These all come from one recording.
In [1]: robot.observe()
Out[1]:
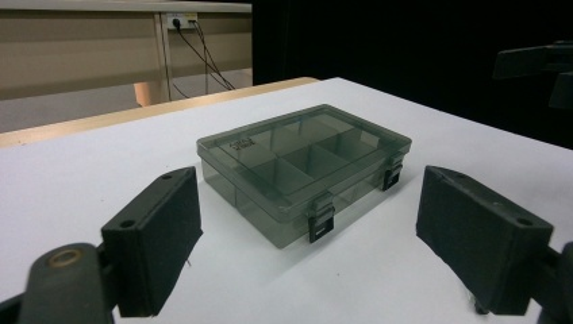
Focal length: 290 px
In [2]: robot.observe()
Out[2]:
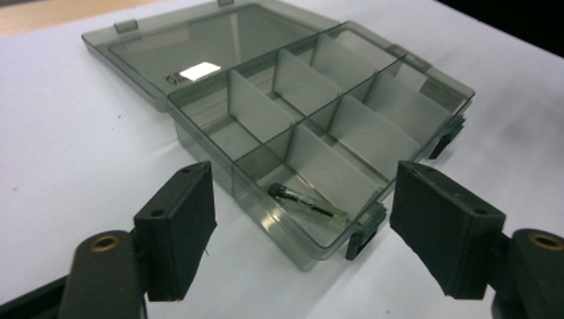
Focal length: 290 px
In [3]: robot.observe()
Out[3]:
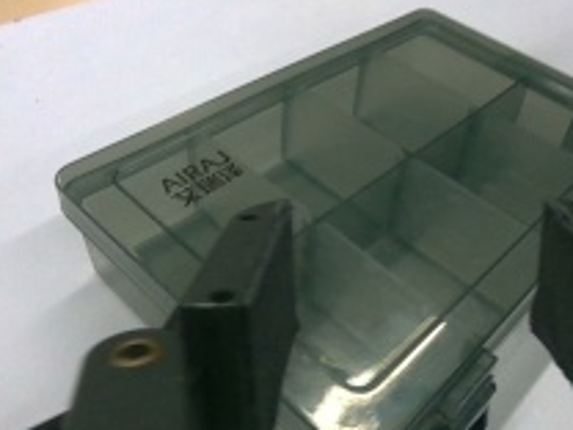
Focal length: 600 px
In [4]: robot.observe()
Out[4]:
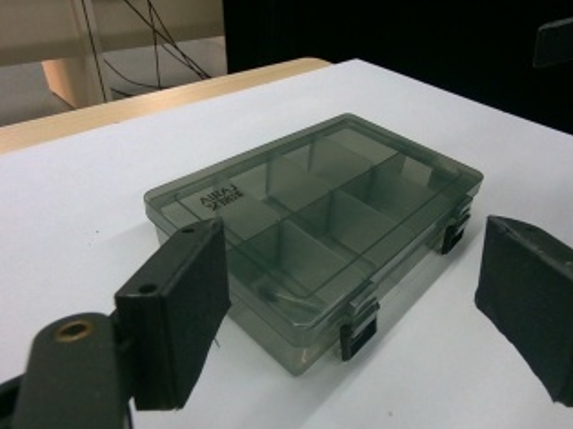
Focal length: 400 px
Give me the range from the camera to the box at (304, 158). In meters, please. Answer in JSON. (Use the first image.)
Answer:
{"answer_m": 0.310}
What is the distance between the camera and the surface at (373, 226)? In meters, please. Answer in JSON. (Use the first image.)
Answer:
{"answer_m": 0.273}
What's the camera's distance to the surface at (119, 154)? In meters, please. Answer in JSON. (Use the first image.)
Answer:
{"answer_m": 0.340}
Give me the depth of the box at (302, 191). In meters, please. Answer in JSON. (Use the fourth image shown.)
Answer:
{"answer_m": 0.289}
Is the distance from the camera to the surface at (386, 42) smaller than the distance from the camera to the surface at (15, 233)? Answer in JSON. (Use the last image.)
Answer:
{"answer": false}
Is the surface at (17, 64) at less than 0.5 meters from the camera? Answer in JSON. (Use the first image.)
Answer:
{"answer": false}
